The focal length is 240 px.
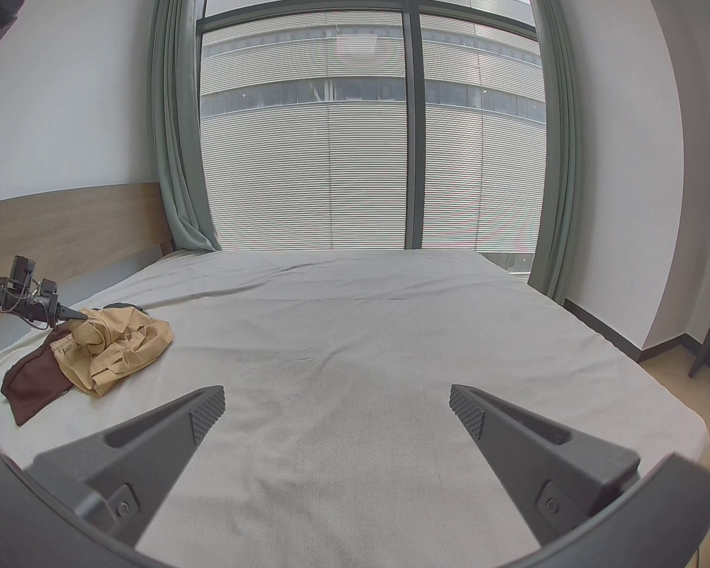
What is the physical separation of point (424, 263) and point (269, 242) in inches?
38.03

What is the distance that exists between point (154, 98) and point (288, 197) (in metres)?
1.101

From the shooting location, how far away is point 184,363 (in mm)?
479

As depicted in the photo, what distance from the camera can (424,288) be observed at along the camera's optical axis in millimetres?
886

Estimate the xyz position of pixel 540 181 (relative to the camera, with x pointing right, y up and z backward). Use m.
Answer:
(1.262, 0.658, -1.336)

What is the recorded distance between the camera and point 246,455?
307 mm

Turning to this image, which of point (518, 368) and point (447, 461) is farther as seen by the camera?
point (518, 368)

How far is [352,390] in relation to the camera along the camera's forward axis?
17.48 inches

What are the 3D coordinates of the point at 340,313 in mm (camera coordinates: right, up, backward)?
(-42, -88, -722)

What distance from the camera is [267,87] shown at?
1154 mm

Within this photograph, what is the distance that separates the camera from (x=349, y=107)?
125.2 cm

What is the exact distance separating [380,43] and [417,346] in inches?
68.11

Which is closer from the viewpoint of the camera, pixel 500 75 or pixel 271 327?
pixel 271 327

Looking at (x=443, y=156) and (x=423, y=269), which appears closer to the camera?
(x=423, y=269)

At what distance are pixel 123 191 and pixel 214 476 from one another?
145.9cm

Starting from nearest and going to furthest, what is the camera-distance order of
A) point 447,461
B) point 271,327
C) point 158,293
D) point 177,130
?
point 447,461 < point 271,327 < point 158,293 < point 177,130

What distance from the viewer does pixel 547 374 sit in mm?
439

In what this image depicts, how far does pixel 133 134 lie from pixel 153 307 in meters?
1.165

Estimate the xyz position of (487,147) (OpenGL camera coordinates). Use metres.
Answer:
(0.839, 0.825, -1.275)

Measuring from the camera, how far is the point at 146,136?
104.6cm

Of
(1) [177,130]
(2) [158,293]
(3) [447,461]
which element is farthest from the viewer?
(1) [177,130]

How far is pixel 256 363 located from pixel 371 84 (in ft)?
5.219

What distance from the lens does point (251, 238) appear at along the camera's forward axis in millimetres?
1474
